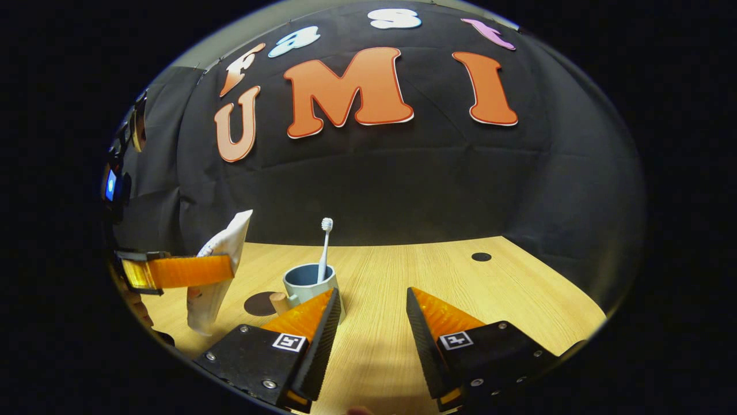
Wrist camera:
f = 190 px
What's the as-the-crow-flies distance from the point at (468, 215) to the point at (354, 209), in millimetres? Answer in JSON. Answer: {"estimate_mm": 331}
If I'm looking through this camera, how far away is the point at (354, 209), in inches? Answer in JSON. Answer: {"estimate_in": 20.9}
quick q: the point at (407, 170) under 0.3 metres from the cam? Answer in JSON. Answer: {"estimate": false}
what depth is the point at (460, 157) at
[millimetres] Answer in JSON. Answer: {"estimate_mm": 420}
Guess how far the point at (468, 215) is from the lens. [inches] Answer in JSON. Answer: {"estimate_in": 18.9}
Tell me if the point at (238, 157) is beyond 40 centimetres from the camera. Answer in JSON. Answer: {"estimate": true}
